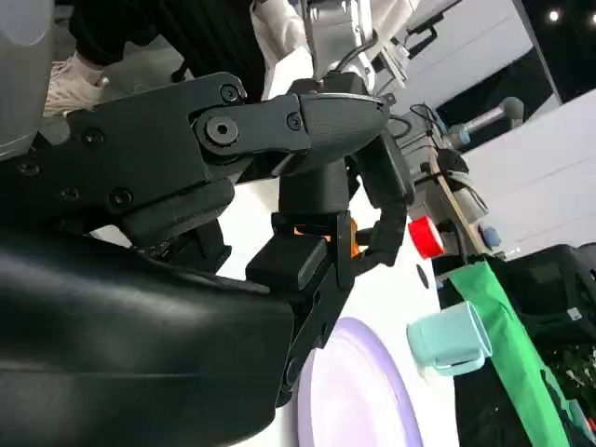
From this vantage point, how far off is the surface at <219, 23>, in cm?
approx. 73.2cm
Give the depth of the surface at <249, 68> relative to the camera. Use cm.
approx. 78.9cm
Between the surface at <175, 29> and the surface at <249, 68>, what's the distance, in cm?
approx. 16.2cm
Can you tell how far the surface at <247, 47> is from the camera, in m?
approx. 0.767m
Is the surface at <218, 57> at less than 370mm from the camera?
no
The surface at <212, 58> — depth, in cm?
approx. 77.1cm
